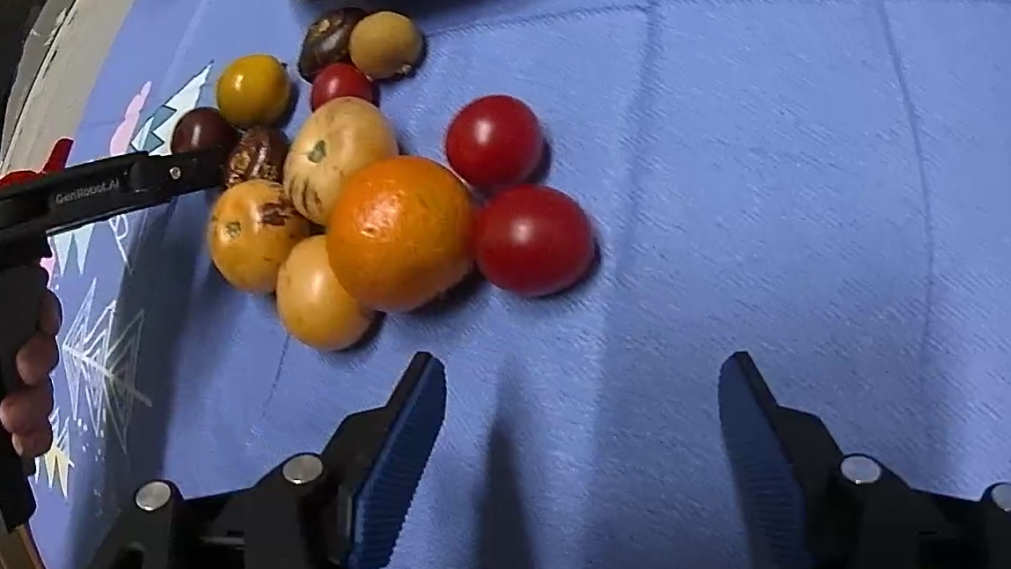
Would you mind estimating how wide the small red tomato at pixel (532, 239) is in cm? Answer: 3.3 centimetres or so.
